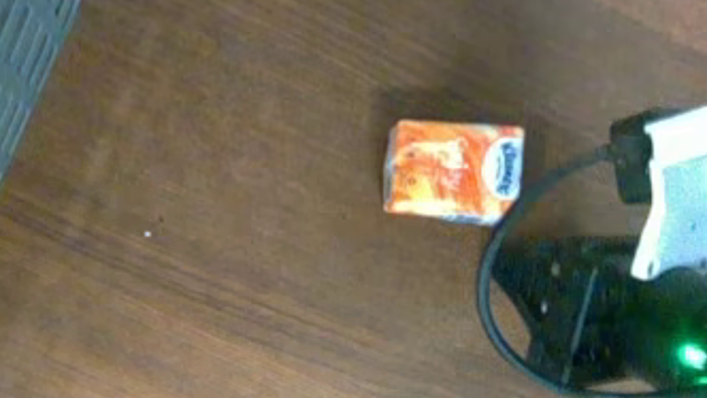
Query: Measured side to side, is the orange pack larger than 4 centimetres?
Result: yes
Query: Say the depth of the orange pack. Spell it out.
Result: forty centimetres
